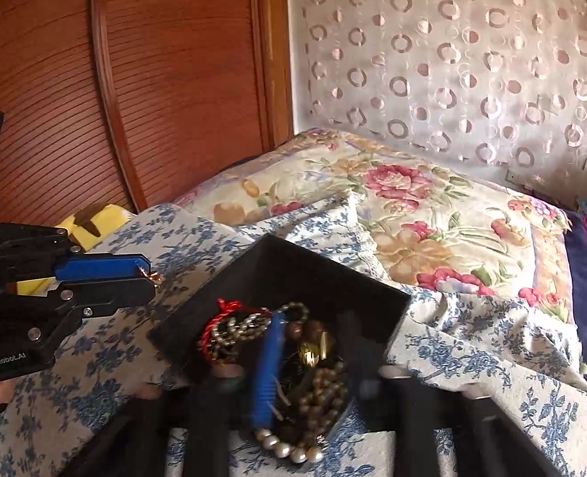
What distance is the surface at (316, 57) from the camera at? Approximately 176.2 cm.
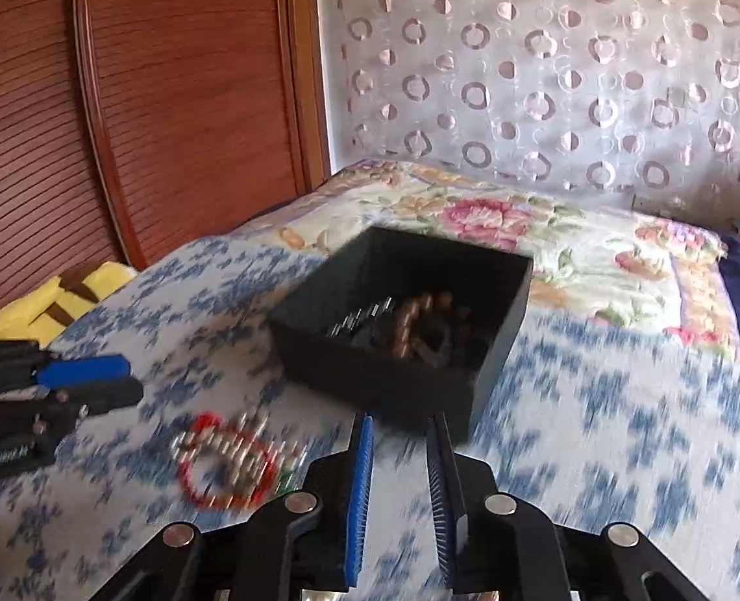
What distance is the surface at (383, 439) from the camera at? Approximately 21.2 cm.
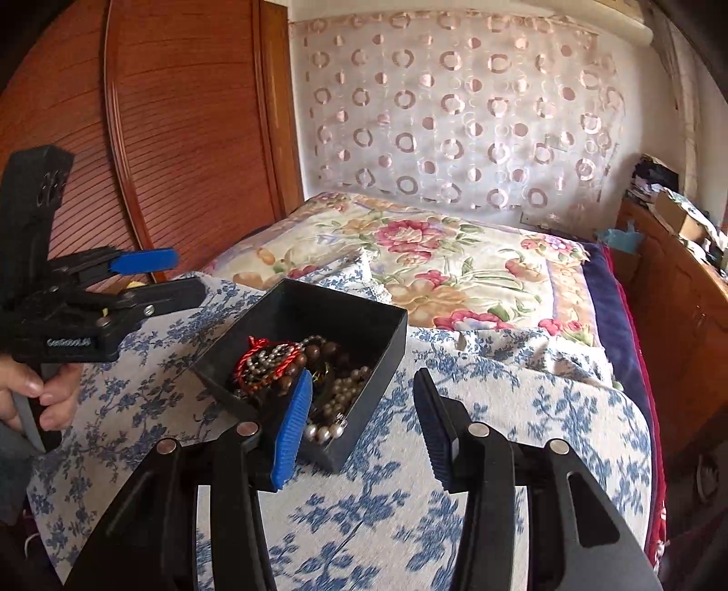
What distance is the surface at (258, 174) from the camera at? Approximately 111.0 cm.
